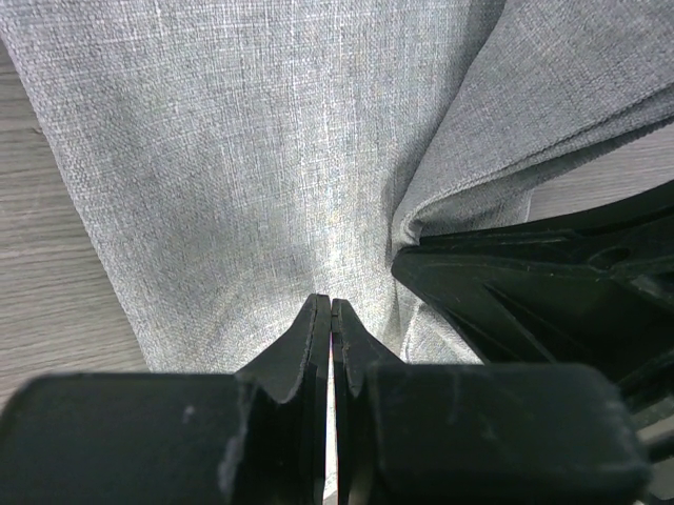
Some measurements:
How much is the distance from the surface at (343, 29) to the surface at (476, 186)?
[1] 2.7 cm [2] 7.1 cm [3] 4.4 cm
2
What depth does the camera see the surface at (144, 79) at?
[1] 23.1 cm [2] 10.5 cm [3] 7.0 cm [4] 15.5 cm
2
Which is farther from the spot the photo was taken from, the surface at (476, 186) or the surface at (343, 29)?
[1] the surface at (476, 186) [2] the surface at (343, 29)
1
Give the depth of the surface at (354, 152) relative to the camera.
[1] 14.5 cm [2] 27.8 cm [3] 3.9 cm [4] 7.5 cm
1
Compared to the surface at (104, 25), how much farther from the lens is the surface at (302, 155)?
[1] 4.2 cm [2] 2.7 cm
1
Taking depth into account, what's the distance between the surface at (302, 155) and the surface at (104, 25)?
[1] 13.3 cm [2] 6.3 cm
2
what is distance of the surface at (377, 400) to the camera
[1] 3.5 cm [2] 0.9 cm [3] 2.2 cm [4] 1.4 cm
1
